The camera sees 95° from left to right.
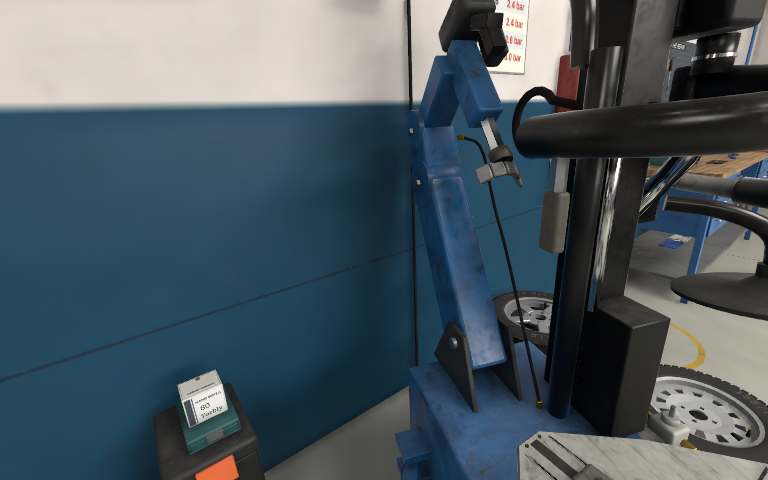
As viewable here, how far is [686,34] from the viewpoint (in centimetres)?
76.8

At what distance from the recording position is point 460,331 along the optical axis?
3.533 feet

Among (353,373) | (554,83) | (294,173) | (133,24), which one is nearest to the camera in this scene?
(133,24)

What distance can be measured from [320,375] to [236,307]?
0.494m

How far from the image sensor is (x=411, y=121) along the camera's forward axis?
4.138ft

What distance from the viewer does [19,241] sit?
82.8 centimetres

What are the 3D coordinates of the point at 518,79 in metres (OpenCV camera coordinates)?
(0.685, -0.818, 1.791)

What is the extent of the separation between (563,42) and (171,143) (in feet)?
6.693

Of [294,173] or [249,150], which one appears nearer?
[249,150]

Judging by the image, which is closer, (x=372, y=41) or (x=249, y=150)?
(x=249, y=150)

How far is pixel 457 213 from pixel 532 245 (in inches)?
50.85

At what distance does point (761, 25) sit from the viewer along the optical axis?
4.353 m

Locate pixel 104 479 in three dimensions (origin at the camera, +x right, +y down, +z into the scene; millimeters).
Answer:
(-838, 718, 1054)

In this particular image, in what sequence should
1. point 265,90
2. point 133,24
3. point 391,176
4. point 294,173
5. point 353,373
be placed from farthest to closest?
point 353,373, point 391,176, point 294,173, point 265,90, point 133,24

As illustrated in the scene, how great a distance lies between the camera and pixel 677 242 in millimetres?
3090

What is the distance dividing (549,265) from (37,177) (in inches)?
101.26

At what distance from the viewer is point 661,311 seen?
7.759 ft

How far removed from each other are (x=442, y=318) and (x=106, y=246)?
40.08 inches

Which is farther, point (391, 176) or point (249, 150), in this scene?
point (391, 176)

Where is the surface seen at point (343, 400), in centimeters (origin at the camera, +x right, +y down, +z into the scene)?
(-18.1, 71.5, 156.7)

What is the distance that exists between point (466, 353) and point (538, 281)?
158.9cm

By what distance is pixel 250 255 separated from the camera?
1.166 meters

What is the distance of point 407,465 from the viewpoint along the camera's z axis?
3.583 feet
